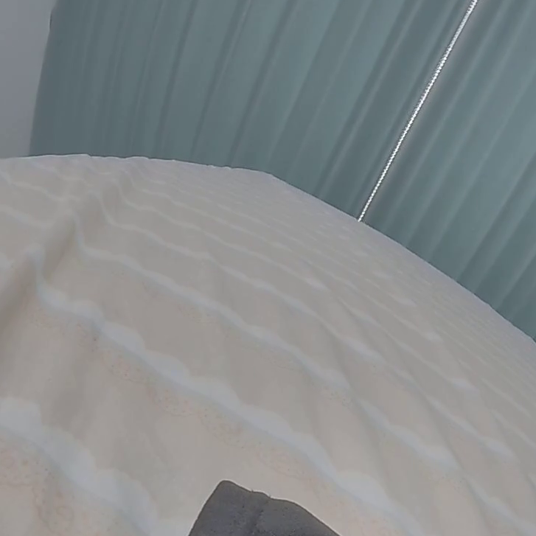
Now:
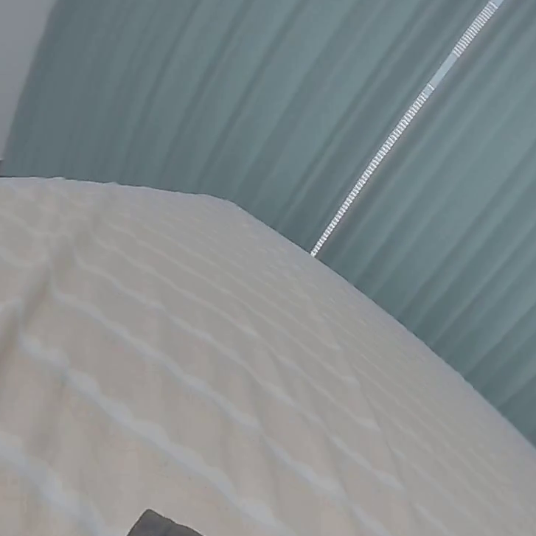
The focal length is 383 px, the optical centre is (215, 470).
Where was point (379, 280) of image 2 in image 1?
[431, 245]
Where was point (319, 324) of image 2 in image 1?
[385, 281]
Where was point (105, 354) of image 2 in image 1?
[147, 306]
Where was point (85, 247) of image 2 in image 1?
[117, 207]
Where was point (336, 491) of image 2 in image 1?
[447, 461]
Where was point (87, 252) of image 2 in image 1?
[119, 212]
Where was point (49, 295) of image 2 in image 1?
[76, 249]
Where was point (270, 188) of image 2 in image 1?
[306, 159]
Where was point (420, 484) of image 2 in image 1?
[527, 451]
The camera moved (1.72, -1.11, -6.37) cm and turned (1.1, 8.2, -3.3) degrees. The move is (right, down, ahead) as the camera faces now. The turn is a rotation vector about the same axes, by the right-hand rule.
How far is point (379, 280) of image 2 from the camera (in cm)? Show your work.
In image 1: (431, 245)
Lens distortion: too large to triangulate
Depth ~ 130.8 cm
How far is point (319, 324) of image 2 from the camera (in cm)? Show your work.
In image 1: (385, 281)
Lens distortion: too large to triangulate
Depth ~ 58.9 cm
